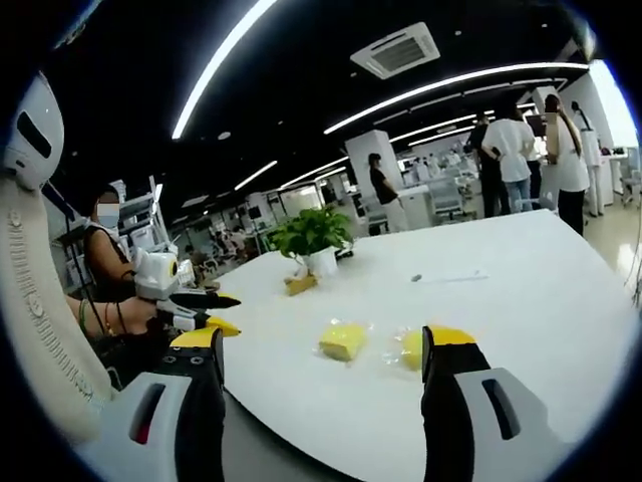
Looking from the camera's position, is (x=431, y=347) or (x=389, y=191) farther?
(x=389, y=191)

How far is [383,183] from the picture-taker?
302.7cm

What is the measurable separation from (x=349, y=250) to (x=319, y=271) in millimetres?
288

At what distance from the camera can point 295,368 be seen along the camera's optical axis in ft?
1.435

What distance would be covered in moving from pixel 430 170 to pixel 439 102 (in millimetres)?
1946

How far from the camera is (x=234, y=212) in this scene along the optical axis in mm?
5746

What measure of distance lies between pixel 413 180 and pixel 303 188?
10.128 ft

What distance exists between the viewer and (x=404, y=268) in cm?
77.0

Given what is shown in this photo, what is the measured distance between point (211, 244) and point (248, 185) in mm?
2001

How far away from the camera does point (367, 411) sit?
0.265 metres

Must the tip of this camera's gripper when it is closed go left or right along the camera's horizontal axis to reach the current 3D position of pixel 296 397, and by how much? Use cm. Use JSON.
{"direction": "left", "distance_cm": 6.5}

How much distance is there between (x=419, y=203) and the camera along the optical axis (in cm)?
305.6

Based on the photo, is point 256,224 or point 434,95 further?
point 256,224

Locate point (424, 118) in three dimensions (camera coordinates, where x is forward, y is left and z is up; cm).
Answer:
(505.6, -304.0, 352.5)

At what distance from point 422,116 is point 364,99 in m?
2.911

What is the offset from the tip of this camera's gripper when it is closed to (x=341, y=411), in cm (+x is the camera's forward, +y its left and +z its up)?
(15.3, -2.2, -25.3)

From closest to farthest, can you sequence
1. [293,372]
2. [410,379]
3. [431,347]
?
[431,347], [410,379], [293,372]

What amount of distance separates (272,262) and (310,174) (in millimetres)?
4455

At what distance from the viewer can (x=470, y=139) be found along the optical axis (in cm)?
208.6

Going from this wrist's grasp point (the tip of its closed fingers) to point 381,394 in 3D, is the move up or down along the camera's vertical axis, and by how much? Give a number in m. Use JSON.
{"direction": "down", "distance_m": 0.226}

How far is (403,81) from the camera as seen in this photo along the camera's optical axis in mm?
2766

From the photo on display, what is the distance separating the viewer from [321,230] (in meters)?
0.923

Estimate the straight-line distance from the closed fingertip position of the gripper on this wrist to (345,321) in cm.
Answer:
48.6

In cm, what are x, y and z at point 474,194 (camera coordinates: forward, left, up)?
(251.1, -226.6, 64.2)

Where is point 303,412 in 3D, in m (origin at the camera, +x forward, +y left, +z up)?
(0.297, 0.036, -0.329)

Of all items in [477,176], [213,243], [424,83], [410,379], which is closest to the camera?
[410,379]

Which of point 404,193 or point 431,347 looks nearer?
point 431,347
